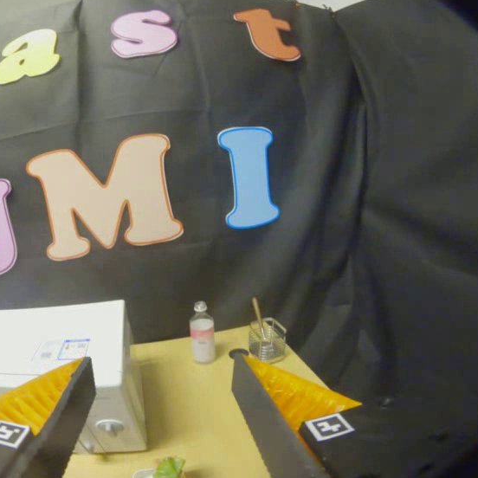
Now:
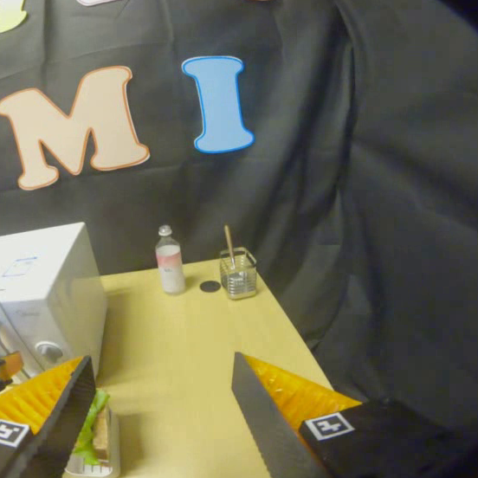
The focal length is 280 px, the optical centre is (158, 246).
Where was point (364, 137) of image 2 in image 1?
[376, 202]
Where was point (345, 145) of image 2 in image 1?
[357, 211]
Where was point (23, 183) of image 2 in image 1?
[52, 253]
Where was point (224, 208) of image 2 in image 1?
[250, 279]
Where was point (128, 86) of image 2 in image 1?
[166, 157]
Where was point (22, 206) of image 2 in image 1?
[47, 275]
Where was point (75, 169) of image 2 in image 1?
[108, 242]
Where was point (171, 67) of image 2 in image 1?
[207, 139]
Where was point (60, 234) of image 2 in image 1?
[102, 312]
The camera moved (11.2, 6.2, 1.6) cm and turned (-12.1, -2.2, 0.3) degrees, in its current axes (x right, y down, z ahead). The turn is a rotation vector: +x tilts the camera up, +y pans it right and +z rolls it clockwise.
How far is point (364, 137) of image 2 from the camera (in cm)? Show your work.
Match in image 1: (376, 202)
Lens distortion: too large to triangulate
Estimated depth ~ 56.5 cm
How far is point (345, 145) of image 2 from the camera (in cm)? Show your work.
Match in image 1: (357, 211)
Lens distortion: too large to triangulate
Estimated depth ~ 63.2 cm
